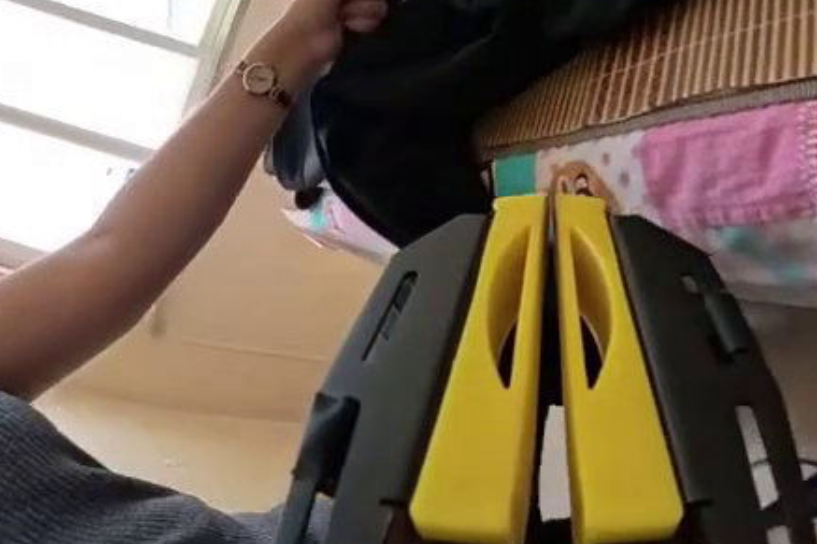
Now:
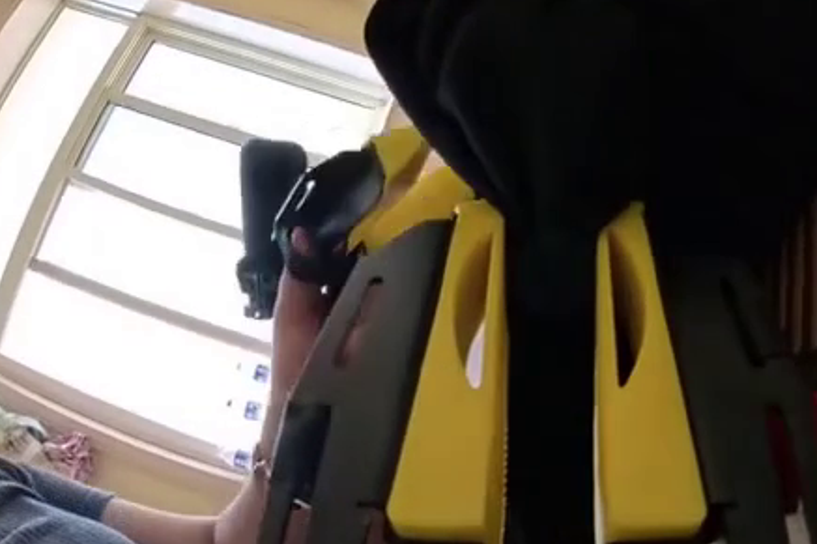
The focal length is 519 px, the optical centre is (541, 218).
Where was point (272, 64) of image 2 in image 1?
out of view
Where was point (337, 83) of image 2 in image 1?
out of view
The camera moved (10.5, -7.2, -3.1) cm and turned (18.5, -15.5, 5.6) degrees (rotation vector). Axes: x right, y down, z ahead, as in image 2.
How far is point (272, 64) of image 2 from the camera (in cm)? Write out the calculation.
Same point in image 1: out of view, so can't triangulate
Depth by eye ≈ 202.0 cm
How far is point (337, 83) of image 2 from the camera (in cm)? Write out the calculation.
Same point in image 1: out of view, so can't triangulate
Depth by eye ≈ 208.6 cm
